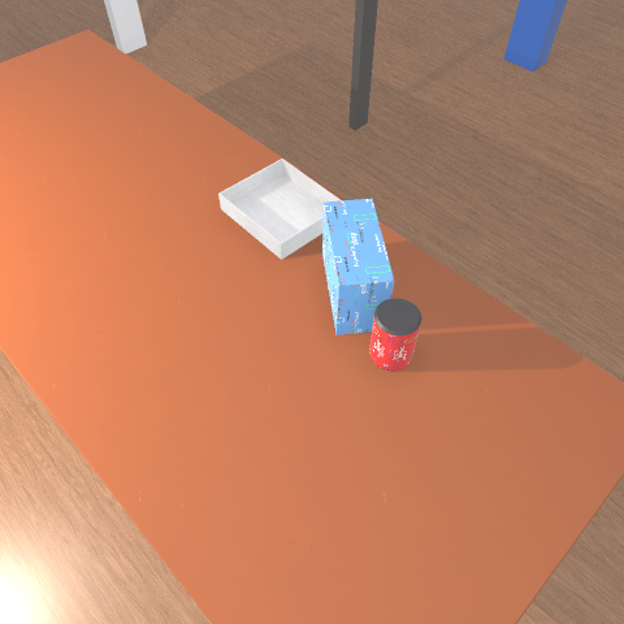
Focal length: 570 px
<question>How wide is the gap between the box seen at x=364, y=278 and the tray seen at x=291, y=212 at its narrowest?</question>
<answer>approx. 4 cm</answer>
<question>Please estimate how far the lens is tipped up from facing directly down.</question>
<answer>approx. 38°</answer>
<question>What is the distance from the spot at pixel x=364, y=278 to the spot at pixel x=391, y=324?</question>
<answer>approx. 9 cm</answer>
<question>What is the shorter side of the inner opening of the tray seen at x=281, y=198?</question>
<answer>approx. 17 cm</answer>
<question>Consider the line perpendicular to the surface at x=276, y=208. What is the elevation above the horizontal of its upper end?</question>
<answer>approx. 90°</answer>
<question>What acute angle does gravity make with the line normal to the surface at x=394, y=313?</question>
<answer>approx. 0°</answer>
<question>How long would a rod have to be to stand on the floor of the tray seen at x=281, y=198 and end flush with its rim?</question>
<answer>approx. 4 cm</answer>
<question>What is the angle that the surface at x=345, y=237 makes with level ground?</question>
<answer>approx. 0°</answer>
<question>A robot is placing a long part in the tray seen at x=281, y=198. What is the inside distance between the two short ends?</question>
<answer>approx. 19 cm</answer>
